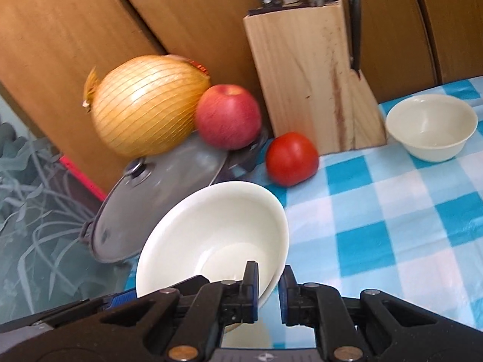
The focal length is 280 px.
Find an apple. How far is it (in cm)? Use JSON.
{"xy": [228, 114], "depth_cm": 30.8}
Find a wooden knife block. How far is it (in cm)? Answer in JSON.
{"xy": [314, 94], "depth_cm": 32.4}
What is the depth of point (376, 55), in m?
0.35
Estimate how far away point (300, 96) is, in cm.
33.0
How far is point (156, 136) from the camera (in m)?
0.33
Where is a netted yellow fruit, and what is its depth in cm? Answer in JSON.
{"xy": [142, 107], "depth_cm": 30.2}
